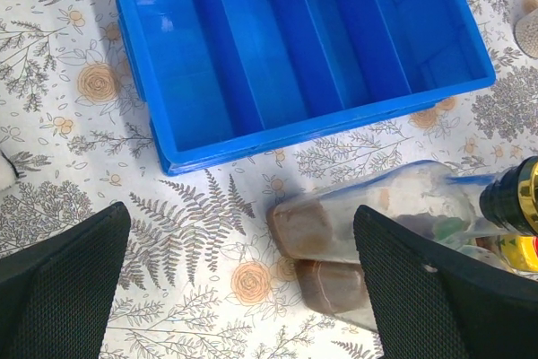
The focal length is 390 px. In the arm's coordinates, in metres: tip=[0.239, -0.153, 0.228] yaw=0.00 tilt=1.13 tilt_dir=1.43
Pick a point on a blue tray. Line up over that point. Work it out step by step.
Blue tray: pixel (273, 64)
Spot straight below the gripper: (180, 236)
Gap right in the image ≈ 0.091 m
Gap up in the image ≈ 0.182 m
Image right, in the arm's axes = (cos(yaw), sin(yaw)) = (cos(0.00), sin(0.00)) = (1.000, 0.000)
Image up, in the arm's axes = (-sin(yaw), cos(yaw)) = (0.000, 1.000)
Move = gap right * image right + gap up * image up = 0.091 * (1.000, 0.000) + 0.182 * (0.000, 1.000) = (0.091, 0.182) m
Target = tip + move = (0.239, -0.153) + (0.091, 0.182) = (0.330, 0.029) m
Length of the move = sqrt(0.091^2 + 0.182^2) = 0.203 m
Lined up to begin with (within 0.02 m)? 0.203 >= 0.02, so no
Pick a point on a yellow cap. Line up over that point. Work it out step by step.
Yellow cap: pixel (530, 254)
Spot straight below the gripper: (180, 236)
Gap right in the image ≈ 0.185 m
Gap up in the image ≈ -0.017 m
Image right, in the arm's axes = (cos(yaw), sin(yaw)) = (cos(0.00), sin(0.00)) = (1.000, 0.000)
Image up, in the arm's axes = (-sin(yaw), cos(yaw)) = (0.000, 1.000)
Move = gap right * image right + gap up * image up = 0.185 * (1.000, 0.000) + (-0.017) * (0.000, 1.000) = (0.185, -0.017) m
Target = tip + move = (0.239, -0.153) + (0.185, -0.017) = (0.424, -0.170) m
Length of the move = sqrt(0.185^2 + (-0.017)^2) = 0.186 m
Lined up to begin with (within 0.02 m)? 0.186 >= 0.02, so no
